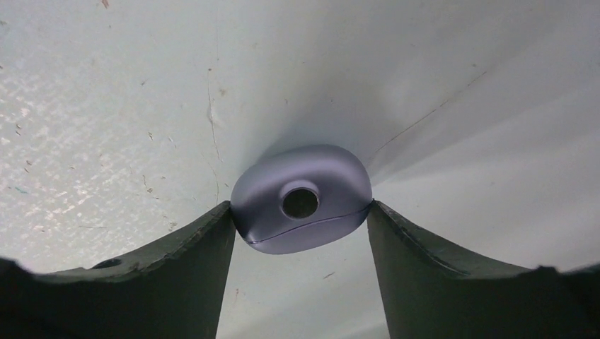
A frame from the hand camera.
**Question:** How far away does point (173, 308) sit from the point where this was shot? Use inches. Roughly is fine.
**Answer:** 3

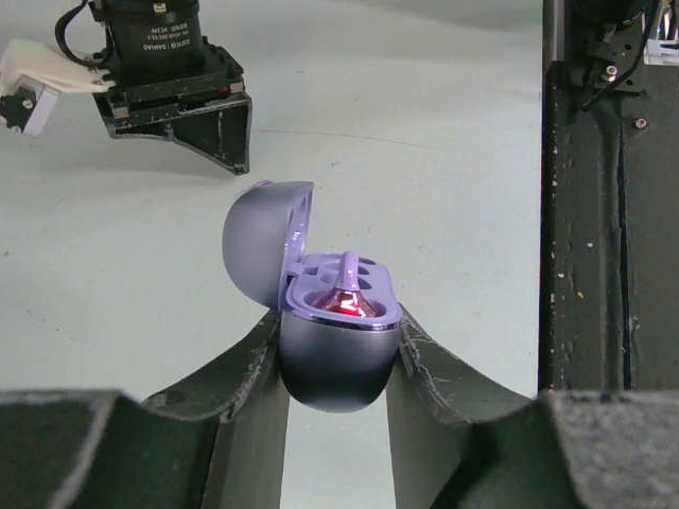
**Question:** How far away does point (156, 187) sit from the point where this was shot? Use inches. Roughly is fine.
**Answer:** 16

